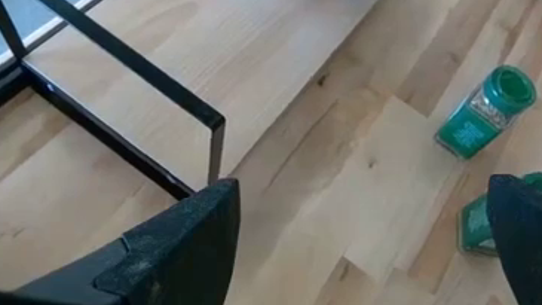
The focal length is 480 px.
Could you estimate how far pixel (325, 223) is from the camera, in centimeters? roughly 43.8 centimeters
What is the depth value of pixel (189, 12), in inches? roughly 17.9 inches
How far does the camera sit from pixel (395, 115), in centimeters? roughly 49.9 centimeters
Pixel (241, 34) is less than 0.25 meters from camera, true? no
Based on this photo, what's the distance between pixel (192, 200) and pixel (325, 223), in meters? roughly 0.355 meters
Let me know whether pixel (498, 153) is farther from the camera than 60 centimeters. no
